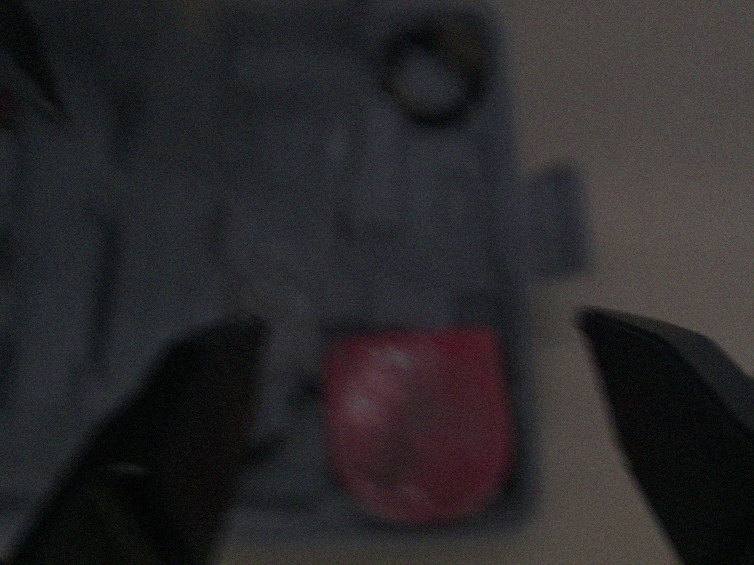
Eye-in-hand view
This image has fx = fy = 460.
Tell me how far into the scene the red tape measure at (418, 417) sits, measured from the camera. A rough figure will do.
147 millimeters
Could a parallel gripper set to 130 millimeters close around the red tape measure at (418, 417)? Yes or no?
yes
